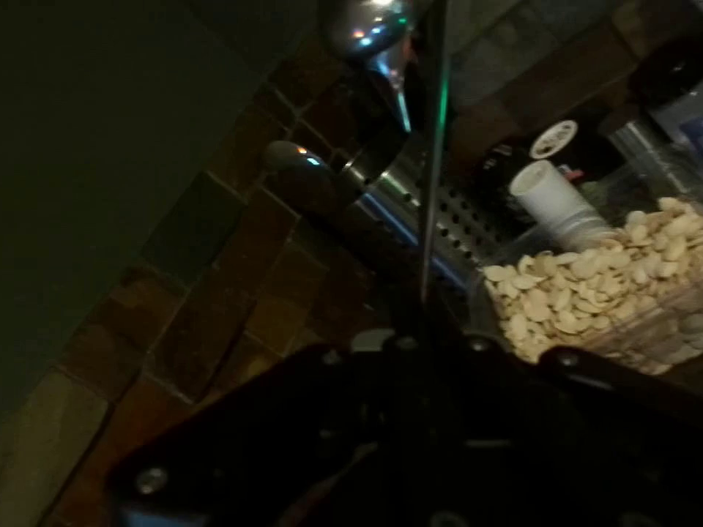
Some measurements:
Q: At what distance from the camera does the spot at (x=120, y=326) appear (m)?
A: 0.365
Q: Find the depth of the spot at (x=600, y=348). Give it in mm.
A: 359
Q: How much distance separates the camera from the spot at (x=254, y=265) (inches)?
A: 17.8
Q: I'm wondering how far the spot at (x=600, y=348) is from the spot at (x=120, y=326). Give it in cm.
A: 32.1
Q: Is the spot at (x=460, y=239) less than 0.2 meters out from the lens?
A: No
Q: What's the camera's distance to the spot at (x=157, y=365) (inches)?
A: 14.6
